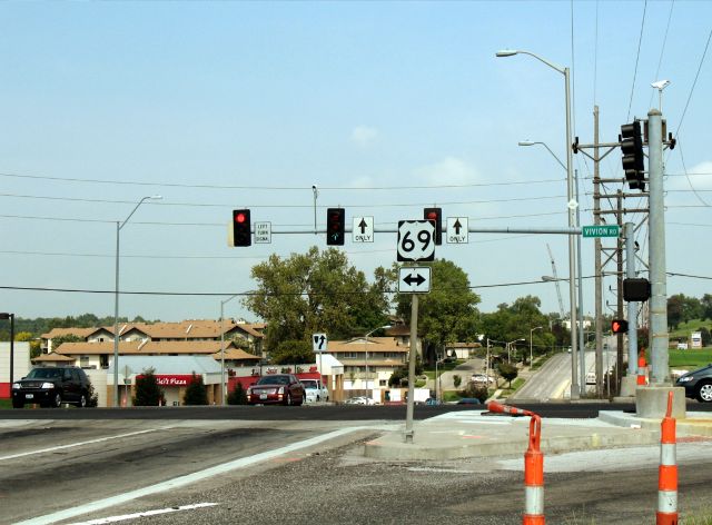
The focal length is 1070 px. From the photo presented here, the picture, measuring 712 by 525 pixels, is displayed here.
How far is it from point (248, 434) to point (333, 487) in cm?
798

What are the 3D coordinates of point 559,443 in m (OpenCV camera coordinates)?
(3.08, 2.74, 16.16)

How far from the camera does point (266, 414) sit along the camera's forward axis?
88.6ft

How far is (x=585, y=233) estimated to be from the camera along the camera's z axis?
3031 cm

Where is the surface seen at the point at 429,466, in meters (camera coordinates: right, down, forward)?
(0.99, 2.72, 14.22)

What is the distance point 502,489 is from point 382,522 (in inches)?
95.4

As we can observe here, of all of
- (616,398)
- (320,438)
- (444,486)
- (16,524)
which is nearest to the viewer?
(16,524)

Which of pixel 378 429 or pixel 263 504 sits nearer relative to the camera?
pixel 263 504

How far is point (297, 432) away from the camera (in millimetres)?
20469

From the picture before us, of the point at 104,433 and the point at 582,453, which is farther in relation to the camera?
the point at 104,433

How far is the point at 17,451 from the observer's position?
17.6 meters

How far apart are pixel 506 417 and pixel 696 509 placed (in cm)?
1304

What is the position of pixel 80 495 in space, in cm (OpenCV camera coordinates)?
(-312, 264, 1209)

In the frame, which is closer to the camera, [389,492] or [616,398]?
[389,492]

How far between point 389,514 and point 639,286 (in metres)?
9.95

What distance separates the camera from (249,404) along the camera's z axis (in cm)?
4097

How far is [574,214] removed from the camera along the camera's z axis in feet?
122

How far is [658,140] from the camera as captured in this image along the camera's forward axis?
1898 cm

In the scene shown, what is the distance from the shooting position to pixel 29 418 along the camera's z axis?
1040 inches

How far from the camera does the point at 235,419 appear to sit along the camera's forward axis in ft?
79.9

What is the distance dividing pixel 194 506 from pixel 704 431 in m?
9.71

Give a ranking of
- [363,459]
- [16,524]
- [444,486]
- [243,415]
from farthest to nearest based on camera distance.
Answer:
[243,415] → [363,459] → [444,486] → [16,524]

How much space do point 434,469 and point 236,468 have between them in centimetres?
271
